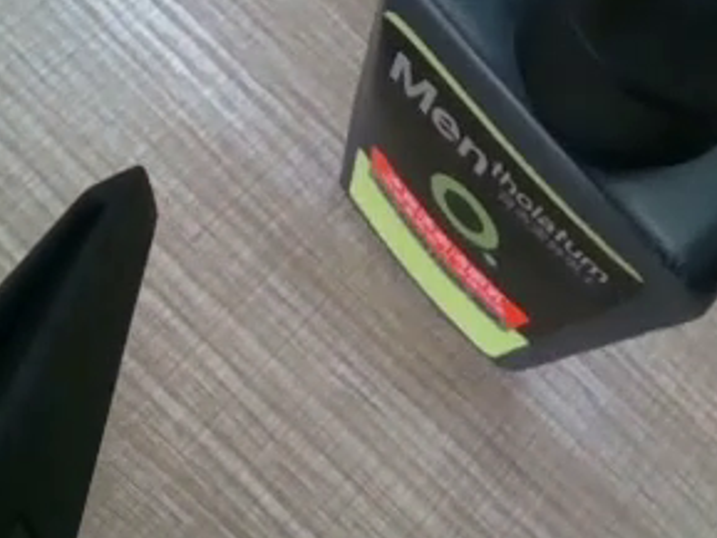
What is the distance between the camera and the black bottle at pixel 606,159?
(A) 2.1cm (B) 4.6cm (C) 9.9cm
(C) 9.9cm
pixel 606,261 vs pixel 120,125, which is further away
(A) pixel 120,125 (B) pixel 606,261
(A) pixel 120,125
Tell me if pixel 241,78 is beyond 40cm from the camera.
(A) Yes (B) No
(B) No
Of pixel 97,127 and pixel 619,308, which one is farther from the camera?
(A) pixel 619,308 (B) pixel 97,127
(B) pixel 97,127
